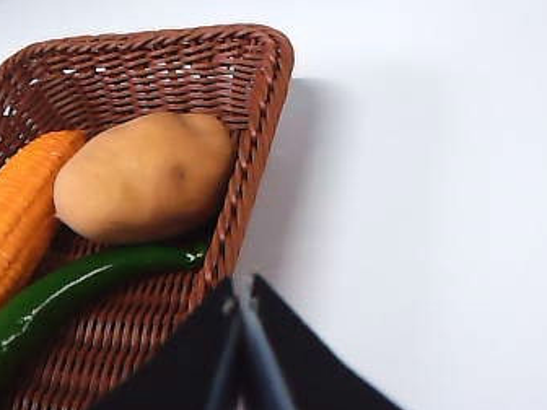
### At what distance from the camera does the basket at (x=261, y=114) appear in centimeters? Leave out the unit.
36.7

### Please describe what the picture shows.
The picture shows a brown woven basket on a white surface, holding a potato-like item, a glossy curved green item and a textured orange item, with the dark jaws of a gripper visible at the bottom edge.

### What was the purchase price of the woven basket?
The price of the basket cannot be determined from the photo.

